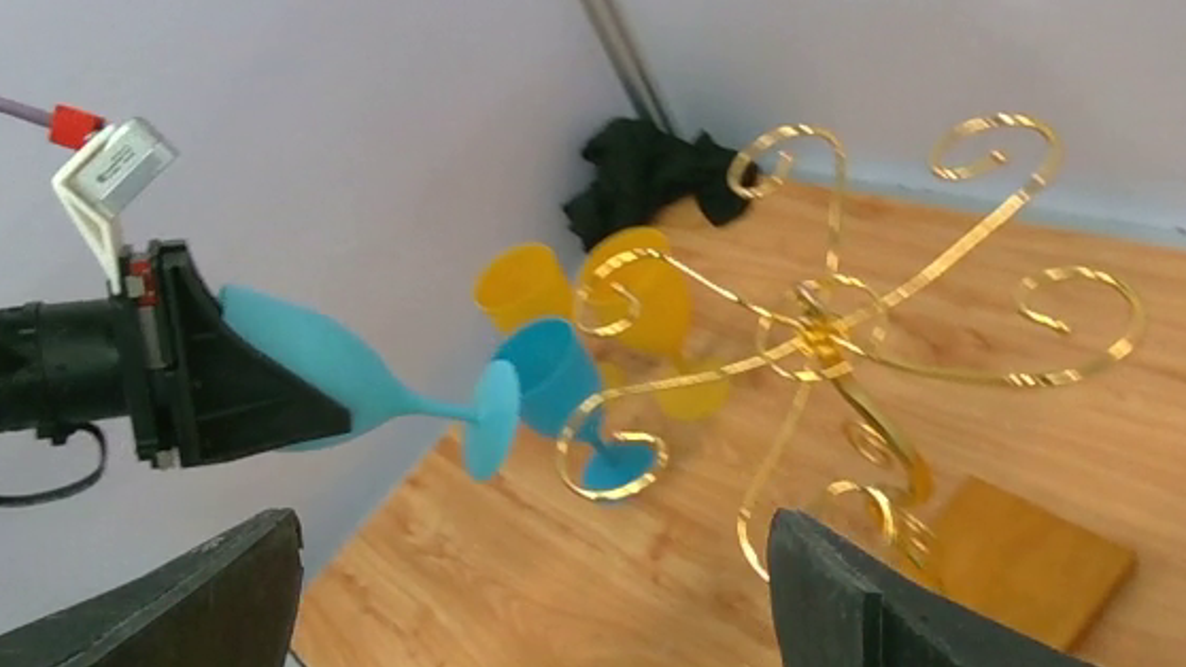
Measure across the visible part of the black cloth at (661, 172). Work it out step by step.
Real size ≈ 16.3 cm
Edge pixels: (587, 187), (731, 159)
Size in the image = √((731 − 587)² + (187 − 159)²) = 147 px
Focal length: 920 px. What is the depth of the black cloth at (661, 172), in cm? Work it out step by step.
Distance from the camera = focal length × real size / size in the image = 920 × 16.3 / 147 = 102.0 cm
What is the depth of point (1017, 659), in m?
0.09
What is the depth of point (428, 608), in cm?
84.6
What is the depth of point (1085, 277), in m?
0.70
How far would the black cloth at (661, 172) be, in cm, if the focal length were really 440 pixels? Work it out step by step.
Distance from the camera = focal length × real size / size in the image = 440 × 16.3 / 147 = 48.8 cm
